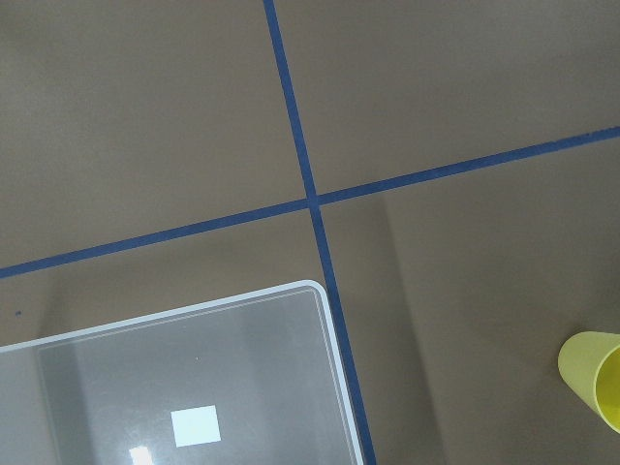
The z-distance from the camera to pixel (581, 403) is 42 cm.
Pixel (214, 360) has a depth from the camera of 45 cm.
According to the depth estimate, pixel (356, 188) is 44 cm from the camera.
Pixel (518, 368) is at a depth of 43 cm.
